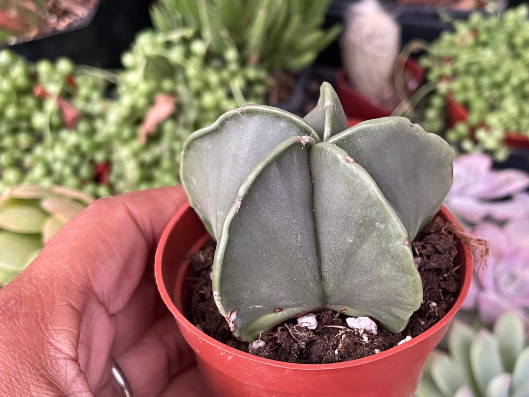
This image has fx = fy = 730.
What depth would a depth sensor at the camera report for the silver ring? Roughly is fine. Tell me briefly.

About 22 centimeters from the camera.

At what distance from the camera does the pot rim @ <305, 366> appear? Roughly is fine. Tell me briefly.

Somewhere near 16 centimeters.

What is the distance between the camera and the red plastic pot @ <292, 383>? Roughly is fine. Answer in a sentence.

It's roughly 16 centimeters from the lens.

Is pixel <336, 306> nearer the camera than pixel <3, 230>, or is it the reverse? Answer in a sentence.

It looks like pixel <336, 306> is nearer.

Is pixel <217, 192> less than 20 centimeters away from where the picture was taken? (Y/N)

Y

